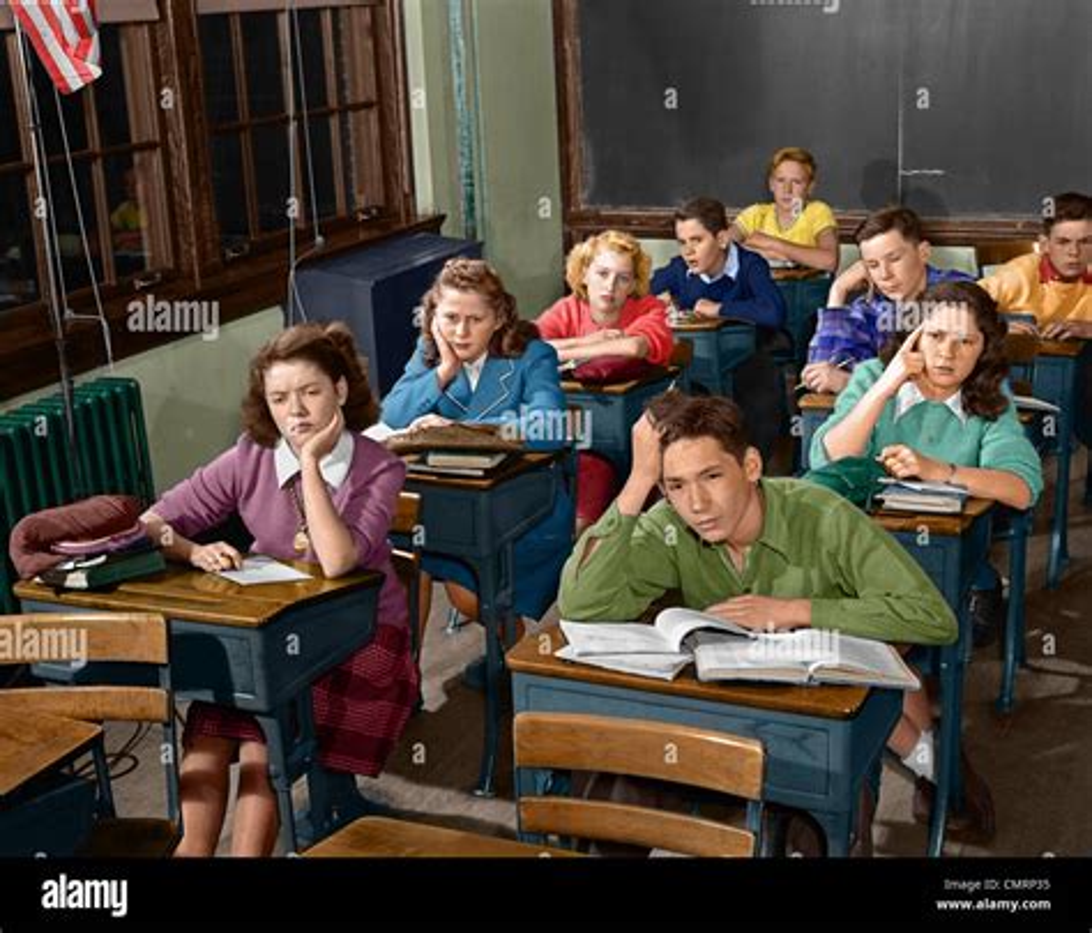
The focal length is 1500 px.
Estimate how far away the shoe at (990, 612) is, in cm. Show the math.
Opposite edges: (983, 589), (987, 646)
True span across the line of sight ≈ 16.1 cm
Span in pixels = sqrt((987 - 983)^2 + (646 - 589)^2) = 57 px
Depth = focal length * true span / span in pixels = 1500 * 16.1 / 57 = 423.7 cm
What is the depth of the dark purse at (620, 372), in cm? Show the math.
Opposite edges: (563, 375), (665, 368)
True span across the line of sight ≈ 33.0 cm
Span in pixels = sqrt((665 - 563)^2 + (375 - 368)^2) = 102 px
Depth = focal length * true span / span in pixels = 1500 * 33.0 / 102 = 485.3 cm
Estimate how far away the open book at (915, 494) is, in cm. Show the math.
Opposite edges: (875, 494), (967, 502)
True span across the line of sight ≈ 20.8 cm
Span in pixels = sqrt((967 - 875)^2 + (502 - 494)^2) = 92 px
Depth = focal length * true span / span in pixels = 1500 * 20.8 / 92 = 339.1 cm
